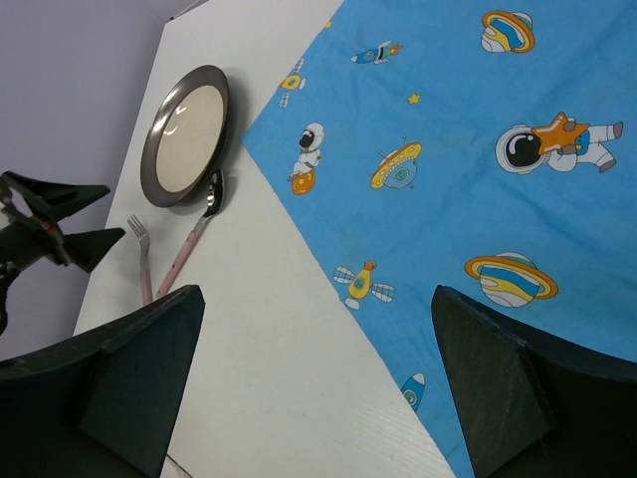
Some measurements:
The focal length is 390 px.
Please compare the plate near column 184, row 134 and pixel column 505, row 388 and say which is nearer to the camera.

pixel column 505, row 388

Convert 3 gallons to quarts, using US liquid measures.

3 US gallons equal 12 quarts.

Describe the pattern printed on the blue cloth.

Astronauts, planets and spacecraft

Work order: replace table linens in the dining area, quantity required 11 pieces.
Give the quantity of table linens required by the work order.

The work order requires 11 pieces.

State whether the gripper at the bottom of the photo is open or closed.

It is open.

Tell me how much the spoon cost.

The photo can't show what the spoon cost, so I can't tell.

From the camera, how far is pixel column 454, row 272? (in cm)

roughly 29.9 cm

